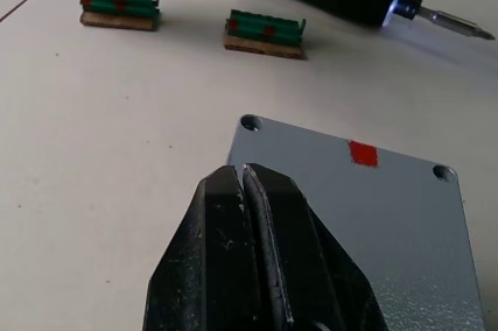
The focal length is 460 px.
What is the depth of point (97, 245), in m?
0.175
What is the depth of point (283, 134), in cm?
15.2
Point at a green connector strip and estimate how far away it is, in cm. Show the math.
Position in the image: (242, 25)
Edge pixels: (227, 22), (302, 33)
Span in pixels = √((302 - 227)² + (33 - 22)²) = 76 px
Actual span ≈ 4.5 cm
Depth = focal length × actual span / span in pixels = 460 × 4.5 / 76 = 27.2 cm
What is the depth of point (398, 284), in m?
0.123
